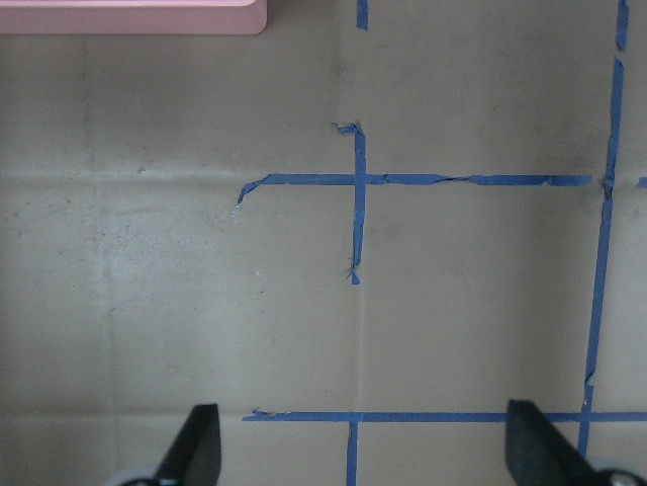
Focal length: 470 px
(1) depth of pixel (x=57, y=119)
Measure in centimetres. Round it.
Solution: Pixel (x=57, y=119) sits about 44 centimetres away.
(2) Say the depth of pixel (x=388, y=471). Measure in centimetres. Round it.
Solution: I'd say 49 centimetres.
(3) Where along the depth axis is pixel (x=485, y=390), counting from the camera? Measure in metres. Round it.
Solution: Pixel (x=485, y=390) sits about 0.48 metres away.
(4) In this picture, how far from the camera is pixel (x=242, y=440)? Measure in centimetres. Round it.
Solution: I'd say 49 centimetres.
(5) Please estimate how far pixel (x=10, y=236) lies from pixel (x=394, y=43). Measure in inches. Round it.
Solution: The distance is about 16 inches.
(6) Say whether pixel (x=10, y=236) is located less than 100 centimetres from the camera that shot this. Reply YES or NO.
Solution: YES
